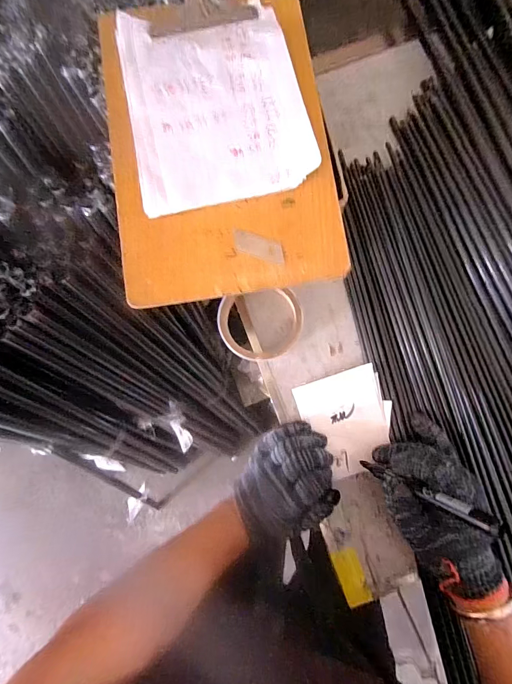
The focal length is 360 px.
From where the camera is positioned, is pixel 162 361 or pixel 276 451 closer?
pixel 276 451

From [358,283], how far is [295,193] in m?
0.14

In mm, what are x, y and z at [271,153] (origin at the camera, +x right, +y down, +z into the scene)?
(13, -164, 313)

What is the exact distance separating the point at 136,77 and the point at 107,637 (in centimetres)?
47.7

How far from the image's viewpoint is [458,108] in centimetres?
41.3

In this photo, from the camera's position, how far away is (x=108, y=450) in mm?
825

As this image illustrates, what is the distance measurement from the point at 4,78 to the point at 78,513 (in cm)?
123.9

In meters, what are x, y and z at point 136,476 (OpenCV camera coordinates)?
(-0.380, 0.426, 1.149)

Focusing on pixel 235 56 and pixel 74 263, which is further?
pixel 74 263

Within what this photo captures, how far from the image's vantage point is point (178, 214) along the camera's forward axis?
1.025ft

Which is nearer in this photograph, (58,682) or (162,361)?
(58,682)

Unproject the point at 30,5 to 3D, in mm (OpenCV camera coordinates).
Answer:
(-282, -421, 450)

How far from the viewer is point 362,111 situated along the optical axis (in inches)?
17.35

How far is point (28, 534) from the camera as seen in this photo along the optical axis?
1.22m

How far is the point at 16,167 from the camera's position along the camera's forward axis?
1.639 feet

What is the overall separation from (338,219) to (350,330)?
0.466 ft

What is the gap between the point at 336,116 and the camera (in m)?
0.44

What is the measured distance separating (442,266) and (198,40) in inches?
13.17

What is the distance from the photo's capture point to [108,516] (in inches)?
47.79

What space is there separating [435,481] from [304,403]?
0.15m

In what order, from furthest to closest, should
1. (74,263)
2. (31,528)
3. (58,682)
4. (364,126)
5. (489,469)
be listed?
(31,528), (74,263), (364,126), (489,469), (58,682)

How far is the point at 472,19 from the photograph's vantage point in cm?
42.0

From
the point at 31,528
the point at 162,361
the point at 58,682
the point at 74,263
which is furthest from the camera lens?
the point at 31,528
